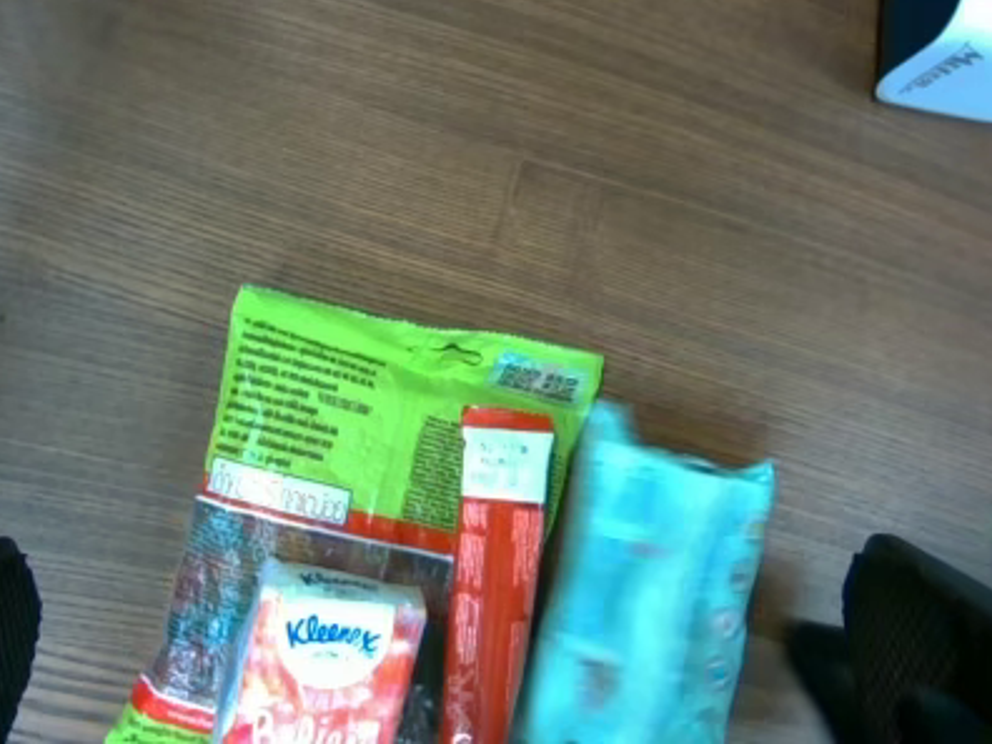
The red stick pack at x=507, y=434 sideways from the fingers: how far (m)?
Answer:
Right: 0.022 meters.
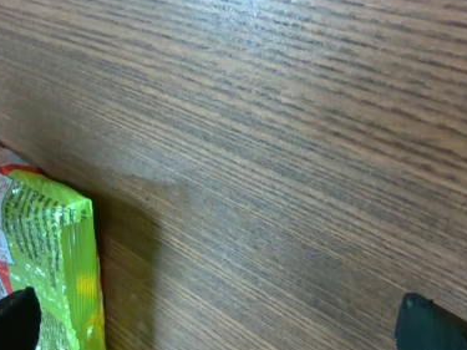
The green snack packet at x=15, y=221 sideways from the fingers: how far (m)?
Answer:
Left: 0.093 meters.
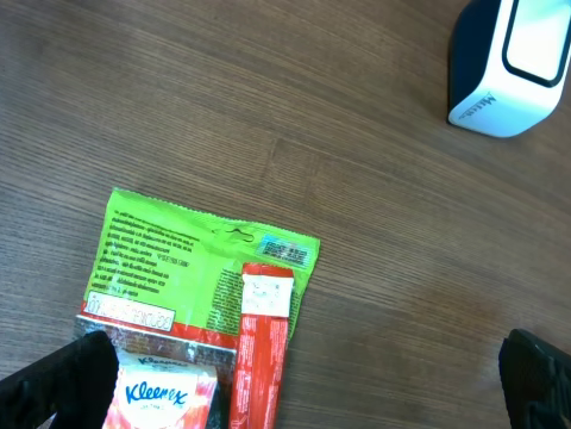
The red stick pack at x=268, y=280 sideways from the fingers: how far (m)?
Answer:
Left: 0.026 meters.
